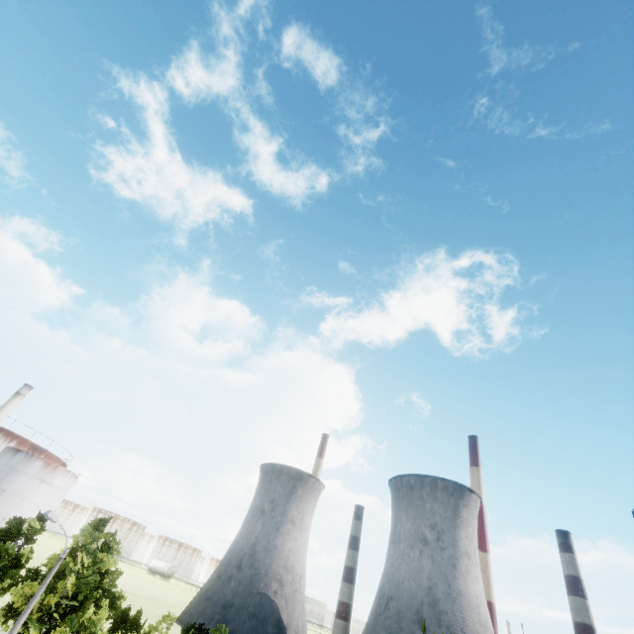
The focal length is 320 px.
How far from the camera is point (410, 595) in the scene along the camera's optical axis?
67.8 metres

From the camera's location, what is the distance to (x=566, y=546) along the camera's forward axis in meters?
70.2

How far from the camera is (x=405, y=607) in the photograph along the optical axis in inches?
2616

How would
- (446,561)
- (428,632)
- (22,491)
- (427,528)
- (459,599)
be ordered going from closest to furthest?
(22,491) < (428,632) < (459,599) < (446,561) < (427,528)

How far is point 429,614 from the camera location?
210ft

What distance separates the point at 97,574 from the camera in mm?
22984

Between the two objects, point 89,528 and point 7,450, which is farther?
point 7,450

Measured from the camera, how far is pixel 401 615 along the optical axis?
6569 cm

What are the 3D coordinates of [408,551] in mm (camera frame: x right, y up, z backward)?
(21644, -55337, -74875)

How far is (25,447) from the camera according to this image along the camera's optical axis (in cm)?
7894

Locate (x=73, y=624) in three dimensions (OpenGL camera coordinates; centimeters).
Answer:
(-1575, -1992, -2053)

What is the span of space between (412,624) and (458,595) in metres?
11.4

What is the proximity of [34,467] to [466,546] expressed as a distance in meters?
89.8

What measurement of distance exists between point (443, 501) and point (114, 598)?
248 feet

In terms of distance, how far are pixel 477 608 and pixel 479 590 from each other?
427 cm

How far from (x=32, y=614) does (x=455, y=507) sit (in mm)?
84342

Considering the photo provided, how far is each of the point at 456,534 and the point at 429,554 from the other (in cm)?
833

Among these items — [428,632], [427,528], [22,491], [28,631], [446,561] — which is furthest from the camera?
[427,528]

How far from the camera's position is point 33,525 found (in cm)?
2922

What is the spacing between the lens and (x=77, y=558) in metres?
22.9

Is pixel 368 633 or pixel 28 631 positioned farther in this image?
pixel 368 633

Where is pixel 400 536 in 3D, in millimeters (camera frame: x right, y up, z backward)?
(20811, -54553, -78812)
